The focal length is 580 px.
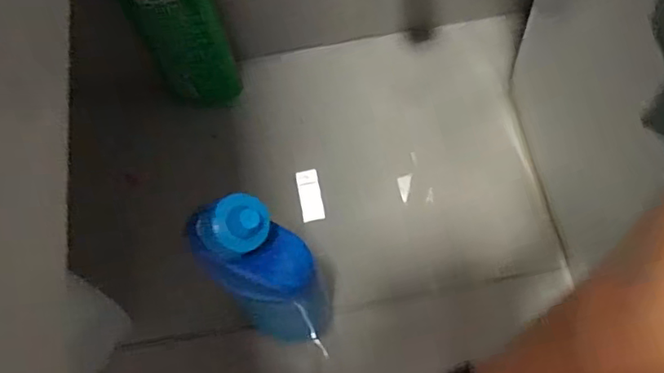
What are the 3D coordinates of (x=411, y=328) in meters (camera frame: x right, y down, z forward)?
(0.077, 0.138, 0.564)

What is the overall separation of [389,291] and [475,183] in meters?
0.136

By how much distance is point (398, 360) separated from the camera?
0.556m

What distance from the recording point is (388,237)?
0.579m

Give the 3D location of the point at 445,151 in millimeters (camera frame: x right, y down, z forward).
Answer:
(113, -34, 579)

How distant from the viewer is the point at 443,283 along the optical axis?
22.44 inches

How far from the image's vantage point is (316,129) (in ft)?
1.955

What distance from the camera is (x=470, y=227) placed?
573 mm

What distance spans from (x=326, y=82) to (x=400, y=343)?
270mm

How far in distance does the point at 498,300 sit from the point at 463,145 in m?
0.155

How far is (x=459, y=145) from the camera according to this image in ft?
1.895

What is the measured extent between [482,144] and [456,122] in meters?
0.034

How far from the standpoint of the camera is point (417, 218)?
57.8cm

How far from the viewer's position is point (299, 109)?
1.958ft

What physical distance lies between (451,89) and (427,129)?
0.151 feet

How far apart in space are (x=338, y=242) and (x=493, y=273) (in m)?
0.152

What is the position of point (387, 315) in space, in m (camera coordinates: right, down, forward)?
(0.054, 0.125, 0.565)

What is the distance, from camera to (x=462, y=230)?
57.4 cm
